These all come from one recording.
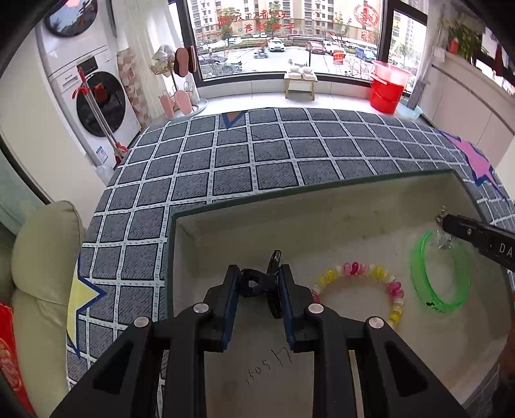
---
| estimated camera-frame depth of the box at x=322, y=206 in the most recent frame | 13.9 centimeters. |
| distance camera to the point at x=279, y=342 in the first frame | 10.6 centimeters. |
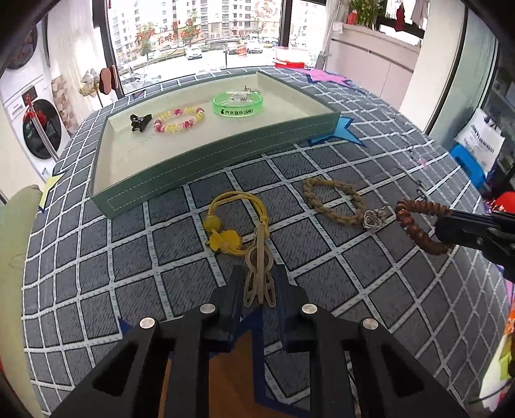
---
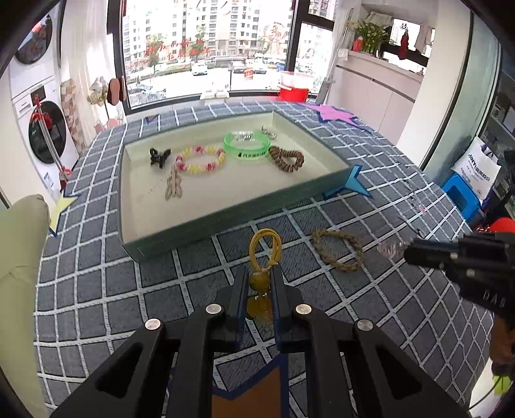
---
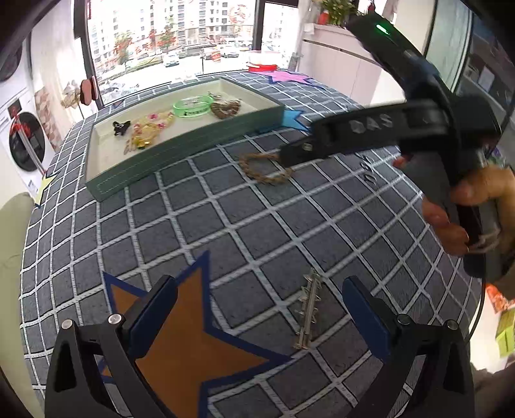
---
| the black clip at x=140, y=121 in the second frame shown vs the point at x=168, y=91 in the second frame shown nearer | The black clip at x=140, y=121 in the second frame shown. |
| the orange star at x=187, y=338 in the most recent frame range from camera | 11.7 centimeters. |
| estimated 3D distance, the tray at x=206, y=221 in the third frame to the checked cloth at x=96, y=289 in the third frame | 13.9 centimeters. |
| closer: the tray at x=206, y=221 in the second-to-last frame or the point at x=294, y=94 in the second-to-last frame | The tray at x=206, y=221 in the second-to-last frame. |
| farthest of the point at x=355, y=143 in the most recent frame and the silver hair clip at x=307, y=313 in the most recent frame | The silver hair clip at x=307, y=313 in the most recent frame. |
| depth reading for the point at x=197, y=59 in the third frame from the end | 141.3 centimeters. |
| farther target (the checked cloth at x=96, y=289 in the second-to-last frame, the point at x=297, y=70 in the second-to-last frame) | The point at x=297, y=70 in the second-to-last frame. |
